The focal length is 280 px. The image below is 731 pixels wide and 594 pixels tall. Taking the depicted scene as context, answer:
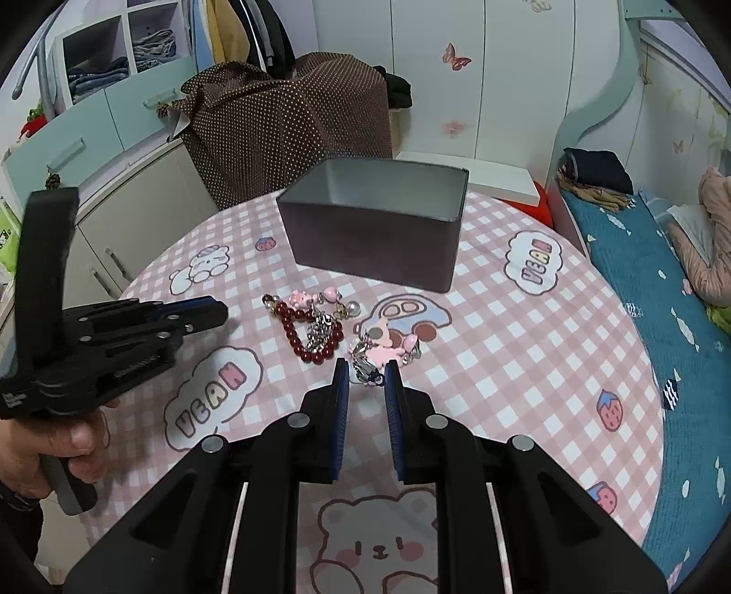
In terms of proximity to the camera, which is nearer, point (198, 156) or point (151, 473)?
point (151, 473)

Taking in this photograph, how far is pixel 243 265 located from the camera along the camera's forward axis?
264 millimetres

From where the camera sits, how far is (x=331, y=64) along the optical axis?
594mm

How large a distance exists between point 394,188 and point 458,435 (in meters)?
0.184

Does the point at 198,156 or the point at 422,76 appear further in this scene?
the point at 422,76

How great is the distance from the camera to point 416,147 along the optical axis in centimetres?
121.3

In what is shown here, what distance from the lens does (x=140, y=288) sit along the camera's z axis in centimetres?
26.1

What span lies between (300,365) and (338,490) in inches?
3.45

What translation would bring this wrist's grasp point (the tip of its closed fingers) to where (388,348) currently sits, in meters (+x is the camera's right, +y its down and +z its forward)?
(0.014, -0.003, 0.053)

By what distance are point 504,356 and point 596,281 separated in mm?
145

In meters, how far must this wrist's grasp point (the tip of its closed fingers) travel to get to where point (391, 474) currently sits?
0.062

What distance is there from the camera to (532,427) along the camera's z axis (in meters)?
0.138

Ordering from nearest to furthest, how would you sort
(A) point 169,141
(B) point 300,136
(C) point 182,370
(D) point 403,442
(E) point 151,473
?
(D) point 403,442 → (E) point 151,473 → (C) point 182,370 → (B) point 300,136 → (A) point 169,141

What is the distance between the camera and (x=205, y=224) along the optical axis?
33.2 cm

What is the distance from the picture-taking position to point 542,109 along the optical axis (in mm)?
835

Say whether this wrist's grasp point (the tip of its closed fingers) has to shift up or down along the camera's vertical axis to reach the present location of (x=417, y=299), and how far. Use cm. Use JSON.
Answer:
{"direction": "up", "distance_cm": 3.5}

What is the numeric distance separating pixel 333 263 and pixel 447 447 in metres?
0.190

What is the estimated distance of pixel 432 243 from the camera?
0.604ft

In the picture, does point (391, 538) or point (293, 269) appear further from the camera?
point (293, 269)

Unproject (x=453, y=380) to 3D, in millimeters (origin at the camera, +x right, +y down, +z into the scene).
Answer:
(56, 53, 168)

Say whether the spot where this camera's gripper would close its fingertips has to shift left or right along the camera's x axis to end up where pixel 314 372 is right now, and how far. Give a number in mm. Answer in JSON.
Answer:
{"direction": "left", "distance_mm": 35}

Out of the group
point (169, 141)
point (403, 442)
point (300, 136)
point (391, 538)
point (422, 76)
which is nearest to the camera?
point (403, 442)

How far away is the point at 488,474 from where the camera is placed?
0.210 feet

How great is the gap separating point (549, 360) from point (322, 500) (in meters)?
0.173

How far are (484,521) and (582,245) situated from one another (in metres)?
0.962

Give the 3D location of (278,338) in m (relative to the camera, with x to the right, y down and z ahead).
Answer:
(-0.065, 0.030, 0.202)

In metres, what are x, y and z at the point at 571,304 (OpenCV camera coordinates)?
(0.176, 0.006, 0.194)
